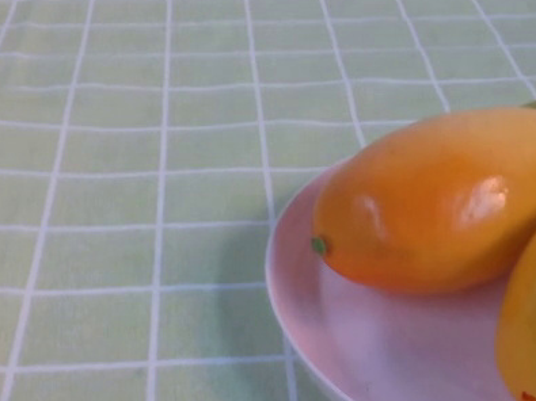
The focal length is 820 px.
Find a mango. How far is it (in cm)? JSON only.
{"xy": [432, 212], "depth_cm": 27.5}
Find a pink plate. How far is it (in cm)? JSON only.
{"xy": [405, 365], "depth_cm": 29.1}
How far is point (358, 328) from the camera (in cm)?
30.5
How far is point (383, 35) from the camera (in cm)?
49.3
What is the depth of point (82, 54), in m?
0.470
